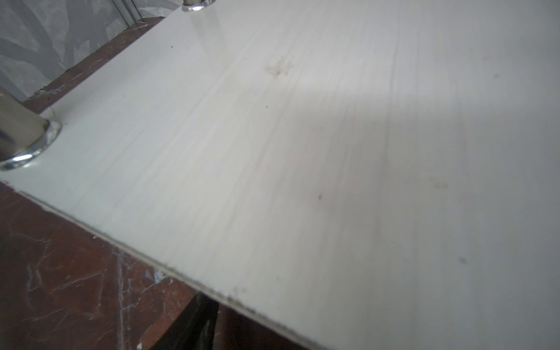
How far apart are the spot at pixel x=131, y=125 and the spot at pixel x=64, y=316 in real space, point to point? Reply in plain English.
The straight-line distance between the spot at pixel x=131, y=125 and the spot at pixel x=64, y=316 is 11.8 cm.
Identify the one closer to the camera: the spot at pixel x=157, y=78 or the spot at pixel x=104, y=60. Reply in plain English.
Checking the spot at pixel x=157, y=78 against the spot at pixel x=104, y=60, the one with less depth is the spot at pixel x=157, y=78.
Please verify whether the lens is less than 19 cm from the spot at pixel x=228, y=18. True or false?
True
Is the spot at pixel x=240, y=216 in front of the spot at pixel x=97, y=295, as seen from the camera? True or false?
True
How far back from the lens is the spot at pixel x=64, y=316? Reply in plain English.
Measured from the camera, the spot at pixel x=64, y=316 is 11.6 cm away.
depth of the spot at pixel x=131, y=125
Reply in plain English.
Seen from the camera, the spot at pixel x=131, y=125 lies at a depth of 9.2 cm.
